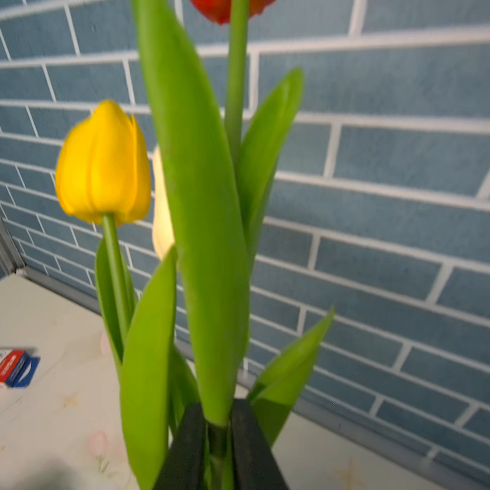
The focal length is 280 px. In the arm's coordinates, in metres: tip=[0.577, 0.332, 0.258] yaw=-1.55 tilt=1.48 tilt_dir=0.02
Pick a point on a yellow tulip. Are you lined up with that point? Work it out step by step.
Yellow tulip: at (103, 165)
Where the gripper would land if it went straight down: (212, 411)
Error right in the picture: about -0.038 m
Error up in the picture: about 0.048 m
Picture right, in the arm's axes = (cos(yaw), sin(yaw)) = (cos(-1.55), sin(-1.55)) = (0.021, -1.000)
Picture up, in the arm's axes = (-sin(yaw), cos(yaw)) = (1.000, 0.021)
Move = error right * picture right + error up * picture up = -0.038 * (0.021, -1.000) + 0.048 * (1.000, 0.021) = (0.047, 0.039) m
Target = tip + move = (0.577, 0.332) + (0.047, 0.039) = (0.624, 0.371) m
Length of the move = sqrt(0.047^2 + 0.039^2) = 0.061 m
Lined up (within 0.02 m)? 0.061 >= 0.02, so no
